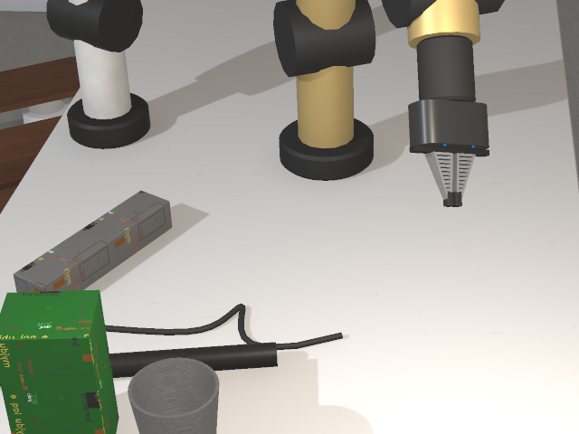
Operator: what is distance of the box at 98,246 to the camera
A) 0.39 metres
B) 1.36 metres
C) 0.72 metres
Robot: B
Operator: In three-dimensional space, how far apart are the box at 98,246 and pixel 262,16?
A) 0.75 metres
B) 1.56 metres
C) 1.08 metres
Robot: A
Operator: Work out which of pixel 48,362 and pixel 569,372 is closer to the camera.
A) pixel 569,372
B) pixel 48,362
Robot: B
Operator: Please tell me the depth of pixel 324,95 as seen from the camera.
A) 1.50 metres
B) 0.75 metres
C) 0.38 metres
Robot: A
